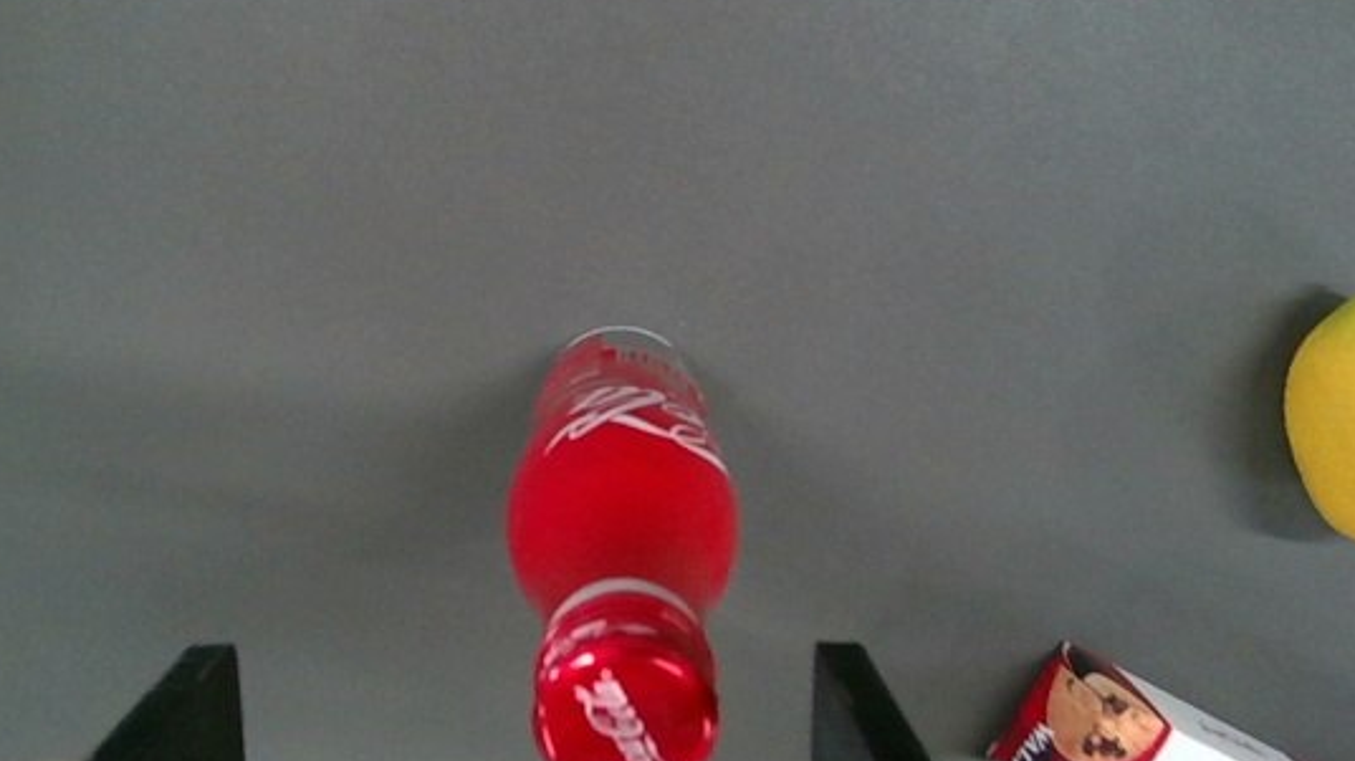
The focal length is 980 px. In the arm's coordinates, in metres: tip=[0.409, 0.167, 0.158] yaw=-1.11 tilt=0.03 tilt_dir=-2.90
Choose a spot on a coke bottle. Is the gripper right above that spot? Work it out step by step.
Coke bottle: at (625, 529)
Spot straight below the gripper: (530, 574)
Error right in the image ~ 0.019 m
Error up in the image ~ 0.009 m
Image right, in the arm's axes = (cos(yaw), sin(yaw)) = (cos(-1.11), sin(-1.11)) = (0.445, -0.896)
Image up, in the arm's axes = (-sin(yaw), cos(yaw)) = (0.896, 0.445)
Move = error right * image right + error up * image up = 0.019 * (0.445, -0.896) + 0.009 * (0.896, 0.445) = (0.017, -0.013) m
New position = tip + move = (0.409, 0.167) + (0.017, -0.013) = (0.426, 0.154) m
Distance to move = sqrt(0.017**2 + (-0.013)**2) = 0.021 m
Lined up (within 0.02 m)? 0.021 >= 0.02, so no
